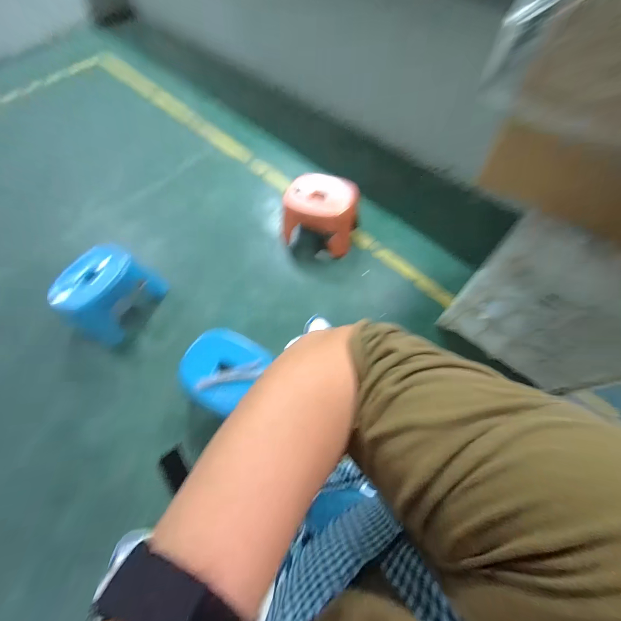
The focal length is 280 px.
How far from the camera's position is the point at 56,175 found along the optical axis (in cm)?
137.9

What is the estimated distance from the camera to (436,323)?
1.039m

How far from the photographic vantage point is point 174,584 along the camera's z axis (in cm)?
10.8

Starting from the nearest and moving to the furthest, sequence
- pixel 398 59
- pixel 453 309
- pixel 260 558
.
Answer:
pixel 260 558, pixel 453 309, pixel 398 59

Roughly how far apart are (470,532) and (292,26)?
84.47 inches

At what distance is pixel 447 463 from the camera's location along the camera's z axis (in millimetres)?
148

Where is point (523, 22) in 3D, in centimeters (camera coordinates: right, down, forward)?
(37.8, -50.9, 49.2)

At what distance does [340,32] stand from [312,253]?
1.226 meters

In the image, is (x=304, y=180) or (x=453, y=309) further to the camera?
(x=304, y=180)

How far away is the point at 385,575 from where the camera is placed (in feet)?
0.673

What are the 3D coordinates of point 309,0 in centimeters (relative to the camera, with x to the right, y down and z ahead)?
(-0.3, -156.6, 140.4)

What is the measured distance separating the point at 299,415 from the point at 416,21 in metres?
1.870

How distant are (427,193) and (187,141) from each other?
141.5 centimetres

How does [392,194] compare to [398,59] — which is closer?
[398,59]

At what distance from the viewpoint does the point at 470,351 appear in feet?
3.201

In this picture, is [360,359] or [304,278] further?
[304,278]

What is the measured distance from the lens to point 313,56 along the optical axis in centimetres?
155.9

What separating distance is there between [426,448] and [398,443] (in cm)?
1.7

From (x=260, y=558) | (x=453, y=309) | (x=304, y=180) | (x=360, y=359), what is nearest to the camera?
(x=260, y=558)

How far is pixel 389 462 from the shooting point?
0.170 metres

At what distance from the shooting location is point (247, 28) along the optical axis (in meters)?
1.571

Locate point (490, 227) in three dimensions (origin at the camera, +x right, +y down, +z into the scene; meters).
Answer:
(0.816, -0.375, 1.262)

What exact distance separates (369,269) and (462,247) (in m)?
0.678
